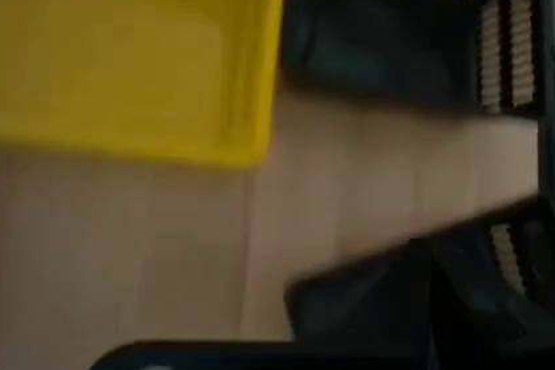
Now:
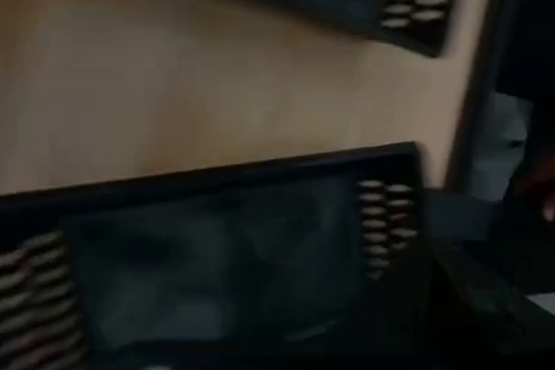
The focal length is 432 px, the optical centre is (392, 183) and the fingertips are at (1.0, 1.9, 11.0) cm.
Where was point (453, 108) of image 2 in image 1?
[533, 166]
